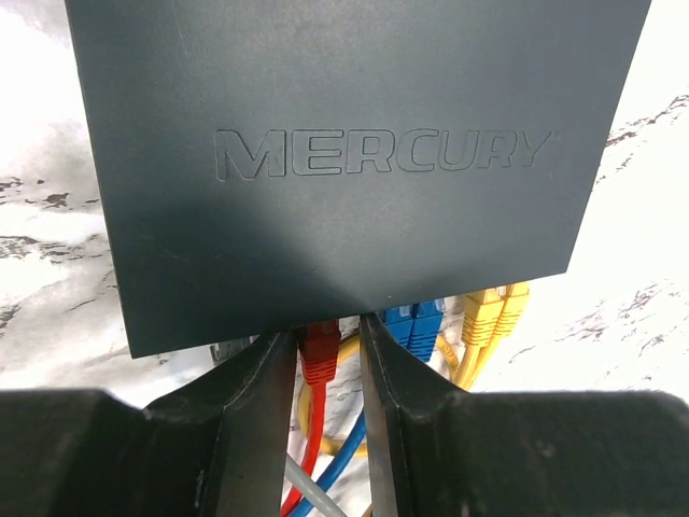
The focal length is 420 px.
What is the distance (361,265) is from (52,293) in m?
0.086

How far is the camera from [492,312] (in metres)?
0.172

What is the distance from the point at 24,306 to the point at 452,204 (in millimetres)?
124

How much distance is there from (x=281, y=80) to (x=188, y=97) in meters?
0.020

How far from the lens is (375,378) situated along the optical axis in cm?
9.0

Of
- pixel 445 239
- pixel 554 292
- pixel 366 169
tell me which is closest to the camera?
pixel 366 169

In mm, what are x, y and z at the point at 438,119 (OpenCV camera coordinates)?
(25, -39, 113)

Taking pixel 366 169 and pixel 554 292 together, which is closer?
pixel 366 169

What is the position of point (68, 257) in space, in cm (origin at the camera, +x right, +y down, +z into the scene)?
(-7.6, -0.2, 11.3)

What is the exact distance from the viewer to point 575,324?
0.778 ft

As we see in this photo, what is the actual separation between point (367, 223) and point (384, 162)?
0.017 metres

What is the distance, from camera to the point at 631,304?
0.835ft

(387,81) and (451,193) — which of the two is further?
(451,193)

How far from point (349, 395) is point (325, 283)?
0.081 meters

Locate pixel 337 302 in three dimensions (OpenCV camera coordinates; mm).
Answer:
(-3, 11, 125)

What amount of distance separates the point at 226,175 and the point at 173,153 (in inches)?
0.47

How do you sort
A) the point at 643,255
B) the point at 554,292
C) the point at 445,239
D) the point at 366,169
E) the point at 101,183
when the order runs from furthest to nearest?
the point at 643,255 > the point at 554,292 > the point at 445,239 > the point at 366,169 > the point at 101,183

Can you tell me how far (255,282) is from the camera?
111 millimetres

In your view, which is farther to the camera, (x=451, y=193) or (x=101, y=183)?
(x=451, y=193)

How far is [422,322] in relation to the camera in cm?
15.4

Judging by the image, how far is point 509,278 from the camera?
151 mm

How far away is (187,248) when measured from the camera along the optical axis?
0.100 m

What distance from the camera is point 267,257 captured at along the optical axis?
10.9cm
